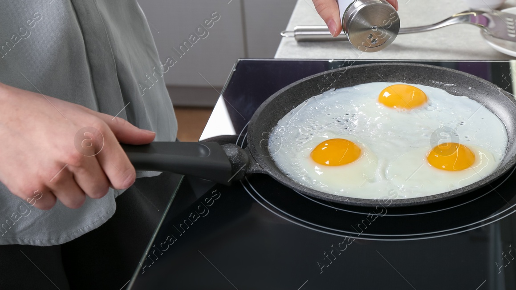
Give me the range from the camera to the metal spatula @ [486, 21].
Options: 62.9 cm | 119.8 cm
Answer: 119.8 cm
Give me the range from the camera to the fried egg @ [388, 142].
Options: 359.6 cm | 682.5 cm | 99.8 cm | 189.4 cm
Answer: 99.8 cm
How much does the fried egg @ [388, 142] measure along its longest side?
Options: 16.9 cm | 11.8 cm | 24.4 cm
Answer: 24.4 cm
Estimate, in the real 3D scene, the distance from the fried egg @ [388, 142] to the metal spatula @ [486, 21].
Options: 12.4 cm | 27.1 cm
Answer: 27.1 cm
